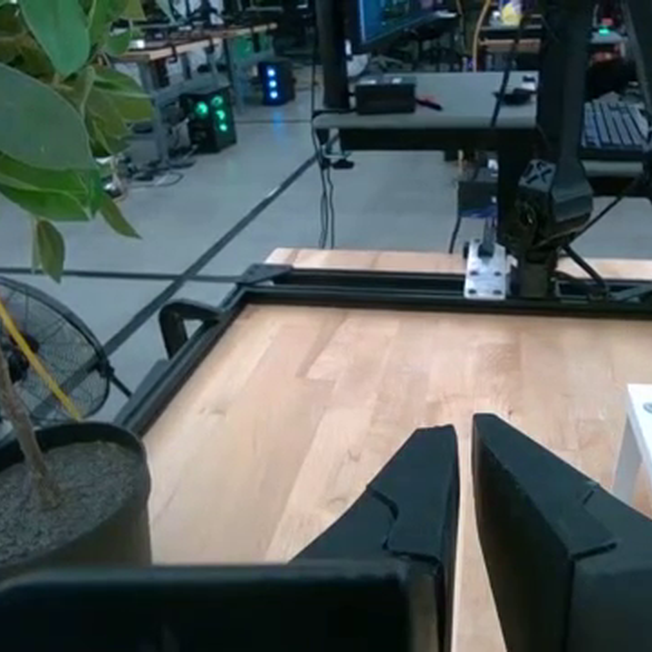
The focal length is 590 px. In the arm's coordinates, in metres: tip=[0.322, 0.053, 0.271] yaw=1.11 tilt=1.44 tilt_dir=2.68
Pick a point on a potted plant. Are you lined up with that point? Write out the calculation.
Potted plant: at (35, 498)
Going straight down, the gripper lands: below the picture
Offset right in the picture ≈ -0.244 m
Offset up in the picture ≈ 0.186 m
Picture right, in the arm's axes = (cos(yaw), sin(yaw)) = (cos(1.11), sin(1.11)) = (0.445, 0.896)
Picture up, in the arm's axes = (-sin(yaw), cos(yaw)) = (-0.896, 0.445)
Move = offset right × picture right + offset up × picture up = -0.244 × (0.445, 0.896) + 0.186 × (-0.896, 0.445) = (-0.275, -0.136) m
Goal = tip + move = (0.322, 0.053) + (-0.275, -0.136) = (0.047, -0.083) m
Distance to move = √((-0.275)² + (-0.136)²) = 0.307 m
Lined up (within 0.02 m)? 0.307 ≥ 0.02, so no
